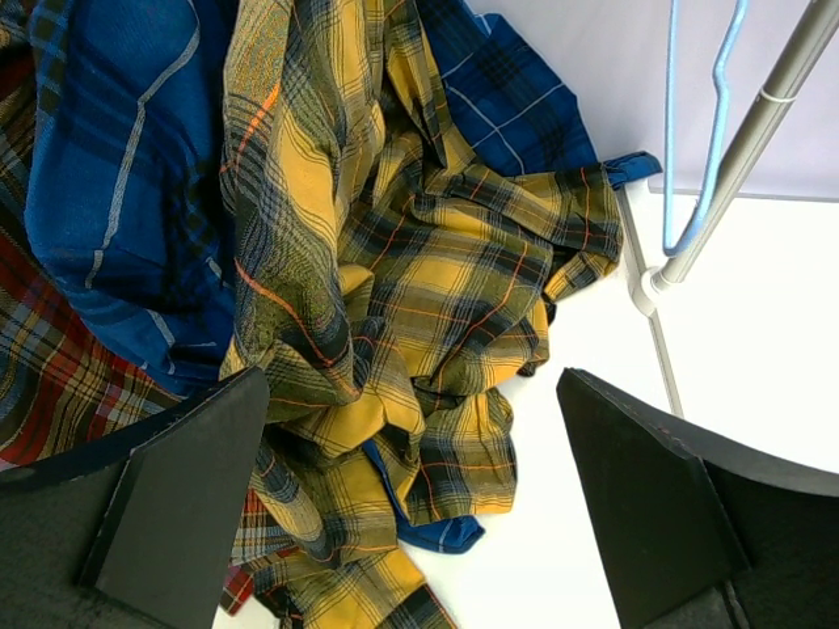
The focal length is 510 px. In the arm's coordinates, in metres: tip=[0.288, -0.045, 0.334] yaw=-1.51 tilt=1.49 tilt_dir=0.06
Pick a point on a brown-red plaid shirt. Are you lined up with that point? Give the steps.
Brown-red plaid shirt: pixel (53, 380)
Spot straight below the gripper: (417, 575)
Gap right in the picture ~ -0.190 m
Gap up in the picture ~ 0.056 m
Picture right, in the arm's axes = (cos(yaw), sin(yaw)) = (cos(-1.51), sin(-1.51)) = (0.061, -0.998)
Picture up, in the arm's axes = (-sin(yaw), cos(yaw)) = (0.998, 0.061)
Move = gap right * picture right + gap up * picture up = -0.190 * (0.061, -0.998) + 0.056 * (0.998, 0.061) = (0.044, 0.193) m
Goal = tip + move = (0.288, -0.045) + (0.044, 0.193) = (0.332, 0.148) m
Distance to move = sqrt(0.044**2 + 0.193**2) = 0.198 m
Lined up (within 0.02 m)? 0.198 >= 0.02, so no
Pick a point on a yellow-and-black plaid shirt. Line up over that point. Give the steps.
Yellow-and-black plaid shirt: pixel (433, 288)
Spot straight below the gripper: (417, 575)
Gap right in the picture ~ 0.012 m
Gap up in the picture ~ 0.216 m
Picture right, in the arm's axes = (cos(yaw), sin(yaw)) = (cos(-1.51), sin(-1.51)) = (0.061, -0.998)
Picture up, in the arm's axes = (-sin(yaw), cos(yaw)) = (0.998, 0.061)
Move = gap right * picture right + gap up * picture up = 0.012 * (0.061, -0.998) + 0.216 * (0.998, 0.061) = (0.216, 0.001) m
Goal = tip + move = (0.288, -0.045) + (0.216, 0.001) = (0.504, -0.044) m
Distance to move = sqrt(0.216**2 + 0.001**2) = 0.216 m
Lined up to begin with (within 0.02 m)? 0.216 >= 0.02, so no
